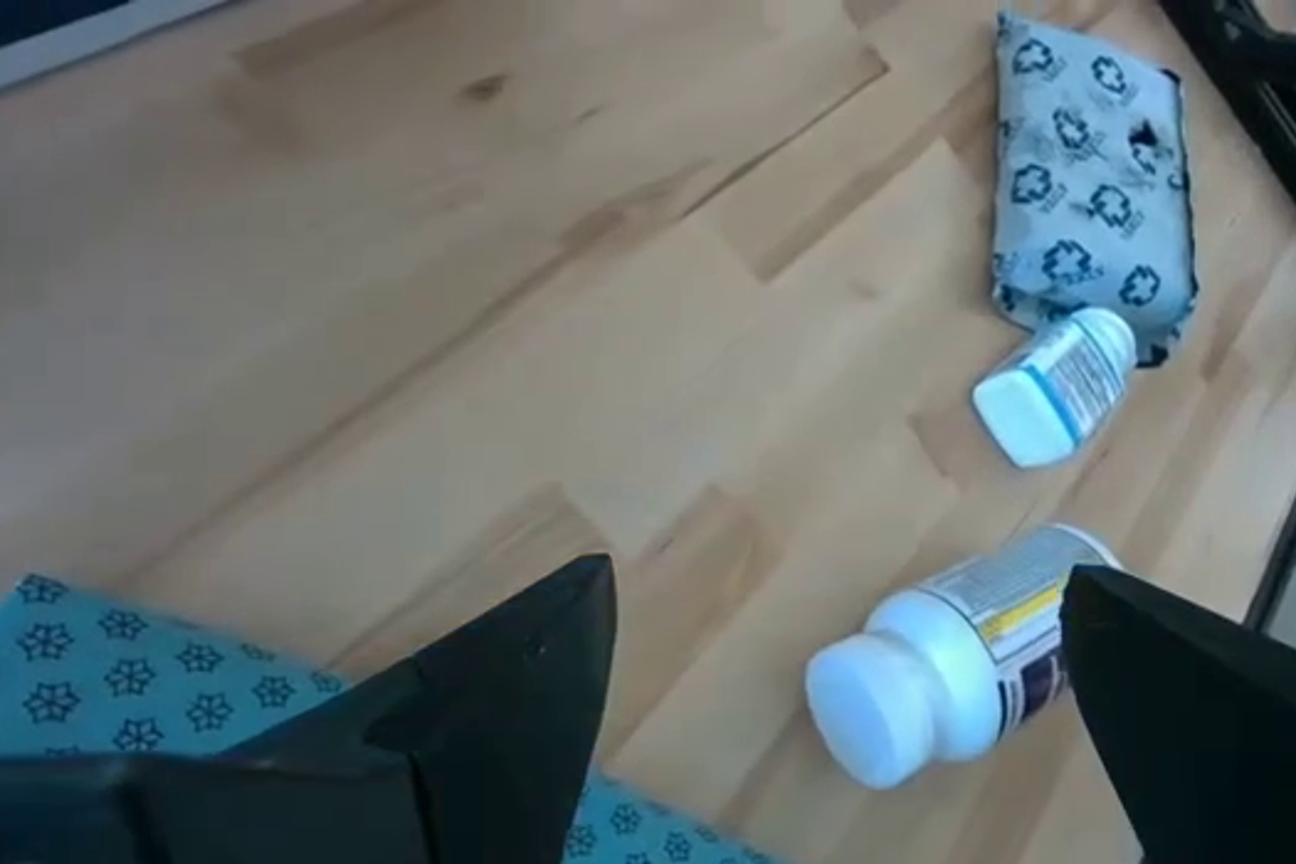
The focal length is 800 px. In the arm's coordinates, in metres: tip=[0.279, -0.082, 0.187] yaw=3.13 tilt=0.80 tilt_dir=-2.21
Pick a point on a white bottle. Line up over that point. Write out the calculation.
White bottle: at (922, 689)
Spot straight below the gripper: (502, 640)
Error right in the picture ≈ 0.131 m
Error up in the picture ≈ -0.016 m
Picture right, in the arm's axes = (cos(yaw), sin(yaw)) = (cos(3.13), sin(3.13)) = (-1.000, 0.012)
Picture up, in the arm's axes = (-sin(yaw), cos(yaw)) = (-0.012, -1.000)
Move = error right · picture right + error up · picture up = 0.131 · (-1.000, 0.012) + (-0.016) · (-0.012, -1.000) = (-0.131, 0.018) m
Goal = tip + move = (0.279, -0.082) + (-0.131, 0.018) = (0.148, -0.064) m
Distance to move = √((-0.131)² + 0.018²) = 0.132 m
Lined up already (within 0.02 m)? 0.132 ≥ 0.02, so no
